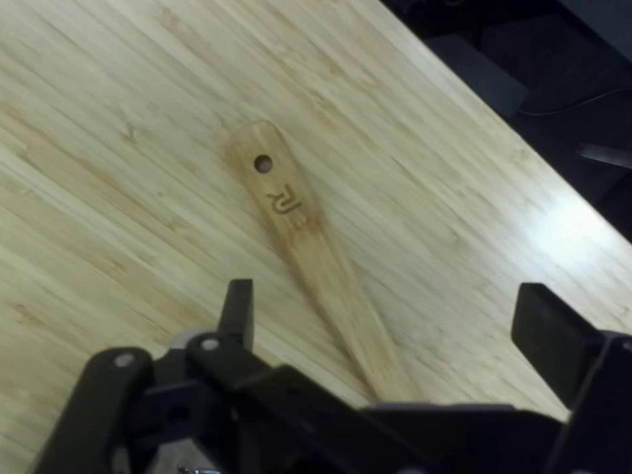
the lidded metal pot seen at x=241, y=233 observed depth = Not in this picture
estimated 3D distance, pixel x=249, y=33 to pixel x=598, y=272 = 19 centimetres
3D dist pixel x=45, y=182 to the spatula handle seen at x=330, y=269 = 13 centimetres
